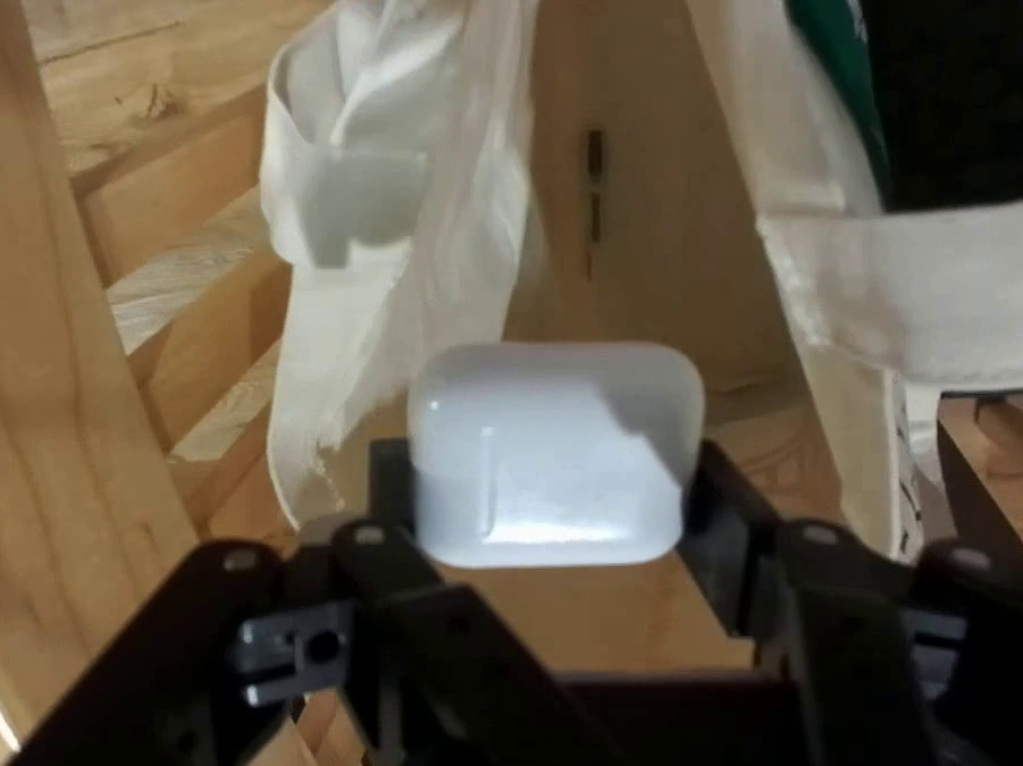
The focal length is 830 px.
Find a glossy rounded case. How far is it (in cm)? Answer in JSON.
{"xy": [554, 443], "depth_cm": 15.0}
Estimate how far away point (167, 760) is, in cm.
8.4
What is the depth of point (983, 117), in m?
0.393
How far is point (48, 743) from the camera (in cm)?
8.3
